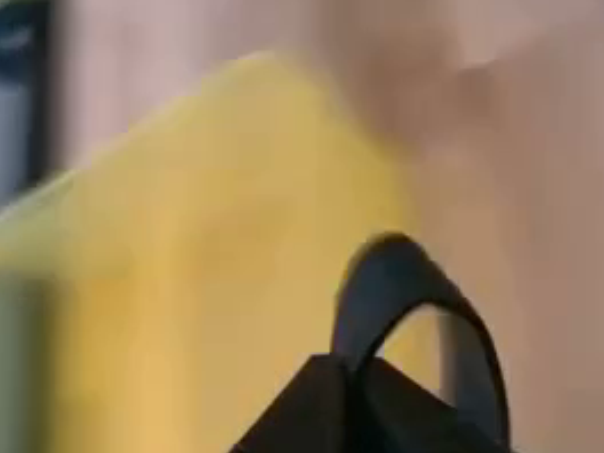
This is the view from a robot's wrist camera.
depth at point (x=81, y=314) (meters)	0.38
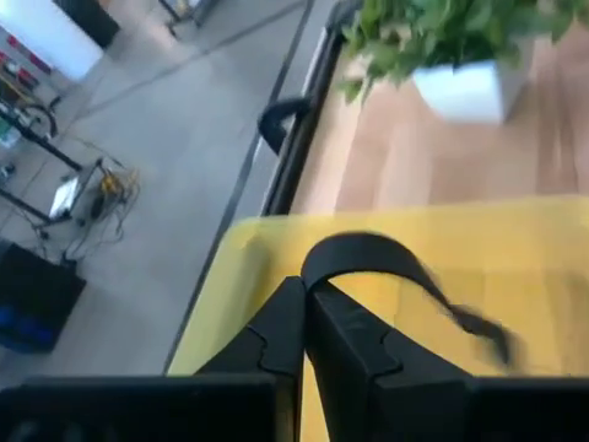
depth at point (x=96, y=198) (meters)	2.56
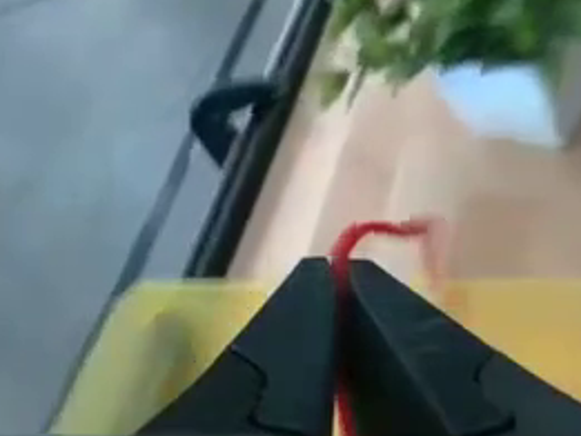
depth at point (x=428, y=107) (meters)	0.44
